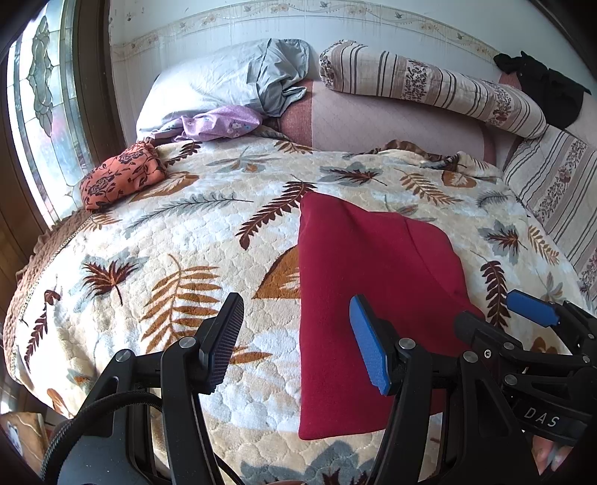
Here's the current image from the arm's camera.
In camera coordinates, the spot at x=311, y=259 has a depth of 22 centimetres.
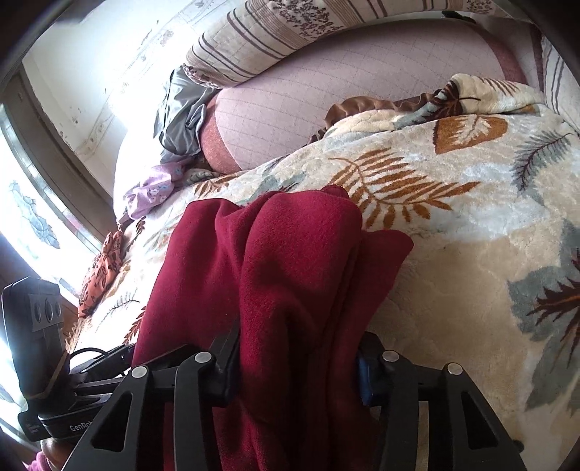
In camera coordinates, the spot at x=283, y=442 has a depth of 8 centimetres.
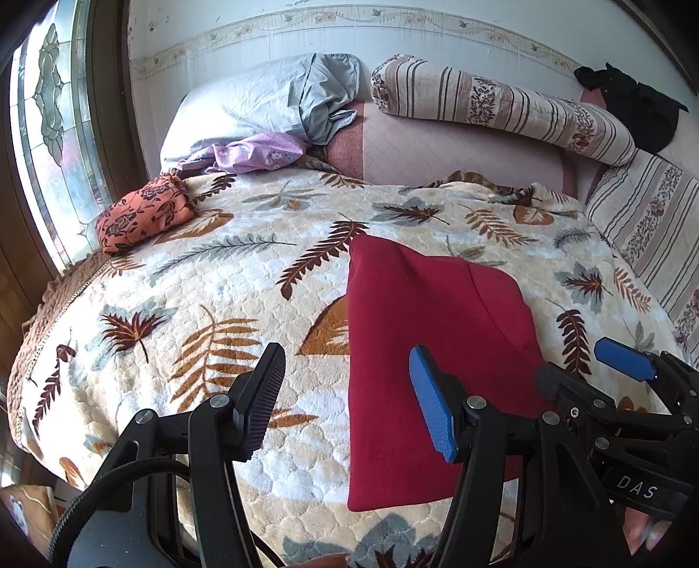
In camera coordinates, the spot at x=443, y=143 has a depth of 59 centimetres.
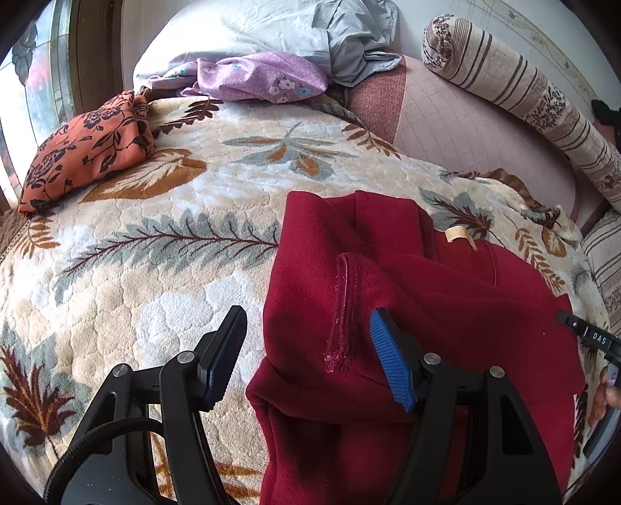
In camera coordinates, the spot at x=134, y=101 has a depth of 29 centimetres.
